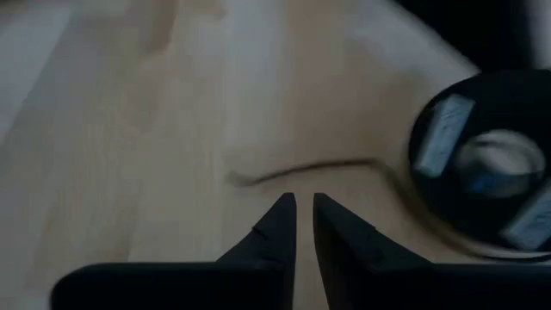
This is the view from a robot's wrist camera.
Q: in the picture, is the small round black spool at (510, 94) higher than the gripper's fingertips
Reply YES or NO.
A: YES
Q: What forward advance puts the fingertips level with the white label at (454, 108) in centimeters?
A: 1.7
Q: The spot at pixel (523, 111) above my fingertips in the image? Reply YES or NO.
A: YES
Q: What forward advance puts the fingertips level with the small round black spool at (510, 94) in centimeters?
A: 1.4
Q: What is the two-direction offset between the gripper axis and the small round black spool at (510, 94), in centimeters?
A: 7.9 to the right, then 4.1 up
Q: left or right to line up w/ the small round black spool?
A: right
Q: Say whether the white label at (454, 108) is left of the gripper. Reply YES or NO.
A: NO
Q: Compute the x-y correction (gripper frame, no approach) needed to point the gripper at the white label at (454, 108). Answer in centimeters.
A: 6.0 to the right, then 3.4 up
